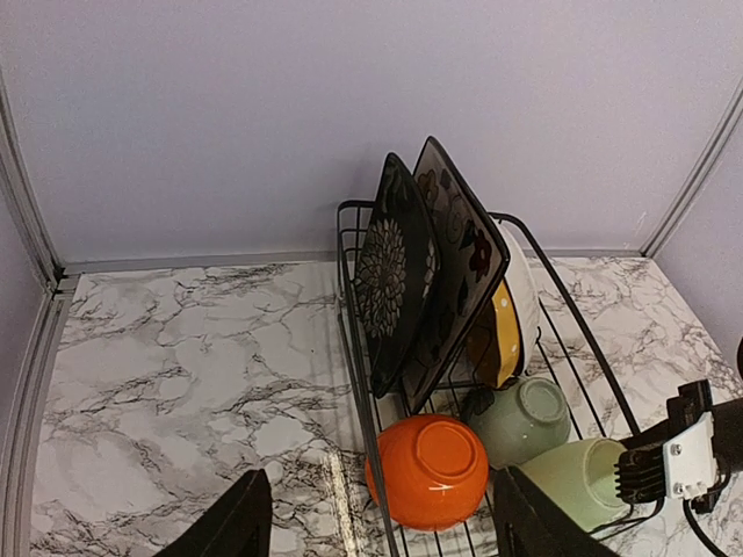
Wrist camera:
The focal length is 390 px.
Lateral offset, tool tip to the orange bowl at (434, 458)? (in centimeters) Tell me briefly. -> From here, 4.5 cm to the right.
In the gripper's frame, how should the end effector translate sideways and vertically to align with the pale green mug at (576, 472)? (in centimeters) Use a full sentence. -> The gripper should go 14.4 cm to the right and 13.6 cm down.
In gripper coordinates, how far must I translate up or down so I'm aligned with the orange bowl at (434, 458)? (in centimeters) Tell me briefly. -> Shift 16.5 cm down.
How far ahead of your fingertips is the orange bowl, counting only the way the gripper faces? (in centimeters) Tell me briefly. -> About 15.4 cm.
